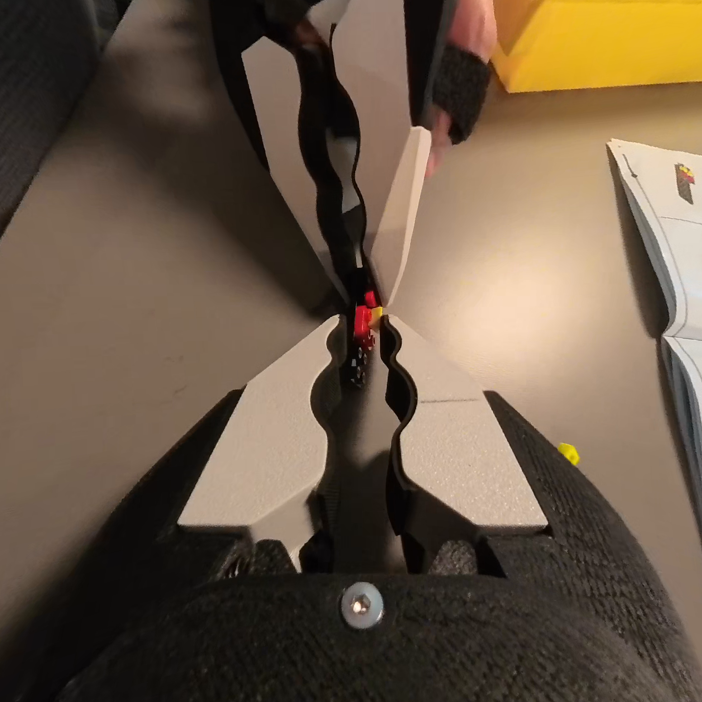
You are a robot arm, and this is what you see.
Operator: Measured from the camera, is the surface at <244, 78> farther than the surface at <490, 263>? Yes or no?
Robot: No
Operator: what depth is the surface at <275, 614> at
In cm, please. Reply in plain English.
Robot: Looking through the camera, the surface at <275, 614> is about 4.9 cm away.
Operator: Guess how far the surface at <456, 234> is from the lens. In cm, please. Reply in plain English.
Robot: The image puts the surface at <456, 234> at a depth of 18.3 cm.
Operator: Let me know how far beyond the surface at <679, 610> the surface at <101, 68> sits along the viewing direction. In cm, please. Reply in plain English.
Robot: Measured from the camera, the surface at <101, 68> sits behind the surface at <679, 610> by 4.7 cm.
